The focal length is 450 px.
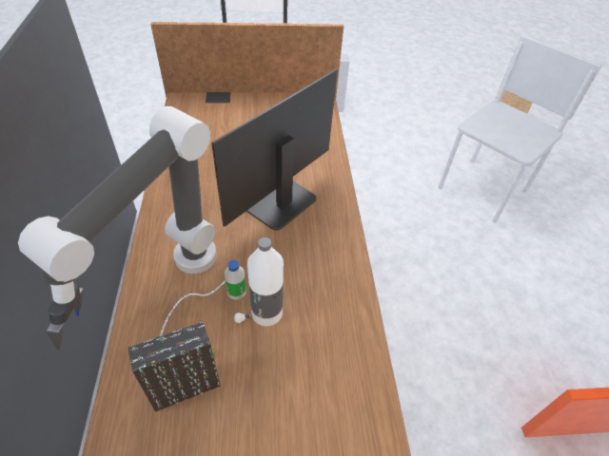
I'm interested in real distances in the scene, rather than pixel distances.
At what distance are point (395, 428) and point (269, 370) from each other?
338 mm

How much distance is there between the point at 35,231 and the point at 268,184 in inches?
27.65

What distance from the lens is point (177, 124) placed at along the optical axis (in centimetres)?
102.6

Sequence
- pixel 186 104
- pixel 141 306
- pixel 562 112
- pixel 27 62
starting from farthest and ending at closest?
pixel 562 112
pixel 186 104
pixel 27 62
pixel 141 306

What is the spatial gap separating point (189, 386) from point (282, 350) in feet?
0.848

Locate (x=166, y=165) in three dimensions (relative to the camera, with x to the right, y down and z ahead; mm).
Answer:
(-317, -143, 1032)

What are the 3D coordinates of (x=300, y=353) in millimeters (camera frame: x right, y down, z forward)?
(-11, 336, 1198)

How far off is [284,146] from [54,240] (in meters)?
0.688

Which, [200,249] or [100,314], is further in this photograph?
[100,314]

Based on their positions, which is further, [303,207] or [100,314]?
[100,314]

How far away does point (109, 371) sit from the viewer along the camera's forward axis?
1142mm

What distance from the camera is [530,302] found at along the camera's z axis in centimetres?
226.6

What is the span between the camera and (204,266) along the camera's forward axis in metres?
1.341

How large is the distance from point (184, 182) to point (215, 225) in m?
0.369

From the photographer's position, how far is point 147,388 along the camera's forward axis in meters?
0.984

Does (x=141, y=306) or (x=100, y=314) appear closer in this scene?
(x=141, y=306)

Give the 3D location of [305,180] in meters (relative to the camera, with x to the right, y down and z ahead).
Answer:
(0.005, -0.177, 1.654)

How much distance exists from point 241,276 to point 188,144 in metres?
0.394

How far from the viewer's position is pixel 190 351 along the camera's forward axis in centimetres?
95.0

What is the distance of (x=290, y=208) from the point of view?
154.0cm

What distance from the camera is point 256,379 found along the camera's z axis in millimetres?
1146

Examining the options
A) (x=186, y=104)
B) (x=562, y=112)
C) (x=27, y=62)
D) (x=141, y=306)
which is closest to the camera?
(x=141, y=306)

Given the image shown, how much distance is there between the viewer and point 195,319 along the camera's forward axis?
4.106 ft
